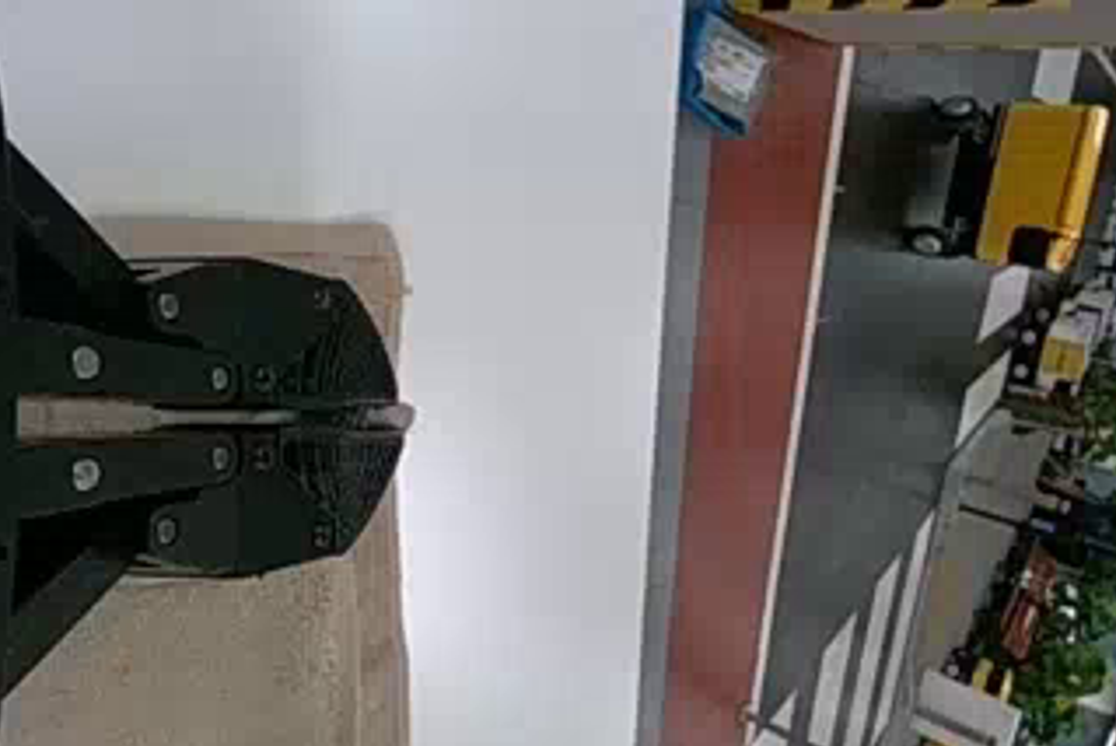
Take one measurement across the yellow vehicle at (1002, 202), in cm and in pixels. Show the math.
Real span ≈ 69.9 cm
Edges: (994, 260), (1016, 104)
Apparent span = sqrt((1016 - 994)^2 + (260 - 104)^2) = 158 px
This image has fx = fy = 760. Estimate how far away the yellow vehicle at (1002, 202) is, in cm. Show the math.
Distance = focal length * real span / apparent span = 760 * 69.9 / 158 = 336.2 cm
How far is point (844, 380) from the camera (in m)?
3.598
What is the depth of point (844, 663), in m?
5.003
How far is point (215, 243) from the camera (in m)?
0.295
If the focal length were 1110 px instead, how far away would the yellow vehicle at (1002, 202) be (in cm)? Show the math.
Distance = focal length * real span / apparent span = 1110 * 69.9 / 158 = 491.1 cm
